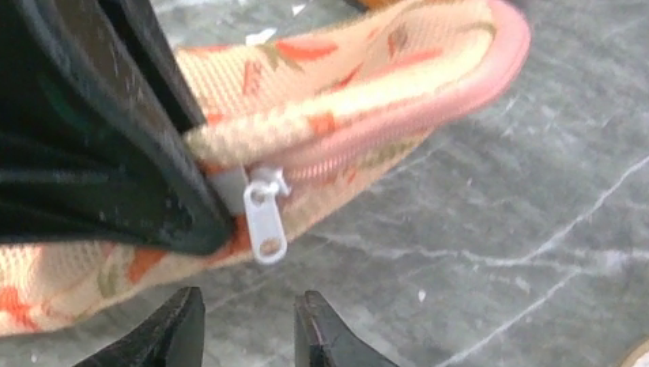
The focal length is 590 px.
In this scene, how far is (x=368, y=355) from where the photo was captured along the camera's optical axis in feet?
0.320

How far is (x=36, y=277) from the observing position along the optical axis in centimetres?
17.1

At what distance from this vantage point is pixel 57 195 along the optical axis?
0.117 meters

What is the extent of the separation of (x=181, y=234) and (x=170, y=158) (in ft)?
0.094

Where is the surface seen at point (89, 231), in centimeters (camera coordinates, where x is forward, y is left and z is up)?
(12.5, 5.2, -1.1)

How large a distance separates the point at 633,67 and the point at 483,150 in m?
0.132

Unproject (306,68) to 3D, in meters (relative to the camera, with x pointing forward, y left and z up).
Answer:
(0.231, 0.008, 0.044)

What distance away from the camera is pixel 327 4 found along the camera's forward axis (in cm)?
38.4

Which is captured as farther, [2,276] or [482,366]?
[482,366]

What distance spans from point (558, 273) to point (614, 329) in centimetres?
3.7

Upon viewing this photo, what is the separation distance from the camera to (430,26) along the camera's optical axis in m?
0.172

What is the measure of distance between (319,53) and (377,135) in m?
0.116

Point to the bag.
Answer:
(336, 84)

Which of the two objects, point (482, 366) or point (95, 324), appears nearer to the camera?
point (95, 324)

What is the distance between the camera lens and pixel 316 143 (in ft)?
0.407

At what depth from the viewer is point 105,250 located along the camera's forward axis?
15.2cm

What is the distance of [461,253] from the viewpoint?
1.021ft

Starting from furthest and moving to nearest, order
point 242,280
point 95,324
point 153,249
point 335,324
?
point 242,280 → point 95,324 → point 153,249 → point 335,324
